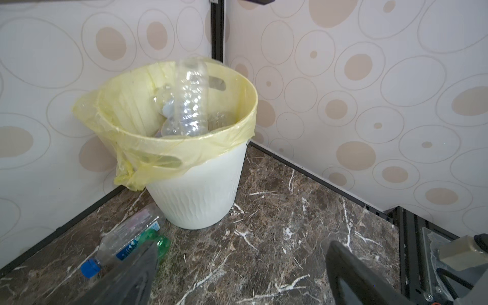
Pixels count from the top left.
<question>If a tool sits on the left side of the blue cap at (90, 268) in the camera's view and pushes it sideways, will the blue cap at (90, 268) move away from the gripper?</question>
<answer>no</answer>
<question>Trimming one side off the image so that the blue cap at (90, 268) stays in, which side goes, the left or right?</question>
<answer>right</answer>
